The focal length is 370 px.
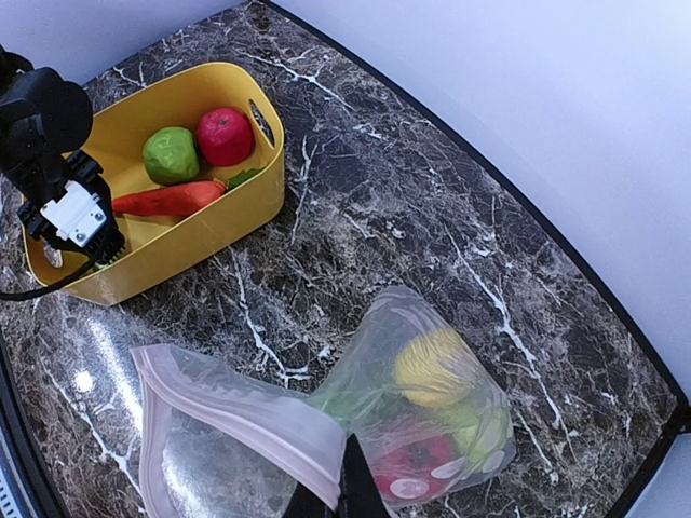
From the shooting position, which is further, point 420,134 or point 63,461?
point 420,134

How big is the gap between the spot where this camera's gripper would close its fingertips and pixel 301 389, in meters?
0.284

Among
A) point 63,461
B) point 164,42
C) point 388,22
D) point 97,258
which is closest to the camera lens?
point 97,258

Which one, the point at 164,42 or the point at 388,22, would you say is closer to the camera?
the point at 388,22

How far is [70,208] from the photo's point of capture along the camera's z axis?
275 millimetres

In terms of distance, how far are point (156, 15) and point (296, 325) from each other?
0.705 meters

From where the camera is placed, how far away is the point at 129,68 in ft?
1.948

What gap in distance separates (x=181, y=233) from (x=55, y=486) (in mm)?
356

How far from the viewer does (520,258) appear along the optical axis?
16.69 inches

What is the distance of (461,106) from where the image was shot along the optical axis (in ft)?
1.593

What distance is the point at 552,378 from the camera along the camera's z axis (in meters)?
0.363

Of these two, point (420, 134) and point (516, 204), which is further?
point (420, 134)

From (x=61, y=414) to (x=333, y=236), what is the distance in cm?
40.8

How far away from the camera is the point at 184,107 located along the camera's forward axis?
16.94 inches

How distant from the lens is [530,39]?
328 mm

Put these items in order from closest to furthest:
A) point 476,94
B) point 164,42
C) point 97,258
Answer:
point 97,258, point 476,94, point 164,42

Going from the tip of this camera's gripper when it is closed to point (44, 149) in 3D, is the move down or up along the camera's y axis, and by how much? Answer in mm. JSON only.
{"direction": "up", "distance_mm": 134}

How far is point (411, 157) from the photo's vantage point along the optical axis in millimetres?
485

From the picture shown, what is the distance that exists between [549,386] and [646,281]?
0.634 ft

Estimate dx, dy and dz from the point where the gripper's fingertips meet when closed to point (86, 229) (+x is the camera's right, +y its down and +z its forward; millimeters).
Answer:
(-221, -79, 185)

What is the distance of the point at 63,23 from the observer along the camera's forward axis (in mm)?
482

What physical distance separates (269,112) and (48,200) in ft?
0.804

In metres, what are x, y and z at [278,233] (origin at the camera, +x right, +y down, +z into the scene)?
(-0.068, -0.031, 0.437)

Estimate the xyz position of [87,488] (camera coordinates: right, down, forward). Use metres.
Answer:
(-0.285, 0.264, 0.304)

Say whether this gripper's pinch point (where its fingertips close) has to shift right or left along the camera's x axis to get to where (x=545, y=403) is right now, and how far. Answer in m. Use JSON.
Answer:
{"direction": "right", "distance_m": 0.238}

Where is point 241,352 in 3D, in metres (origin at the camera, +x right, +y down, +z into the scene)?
(-0.100, 0.099, 0.379)

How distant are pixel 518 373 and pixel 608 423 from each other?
0.491 ft
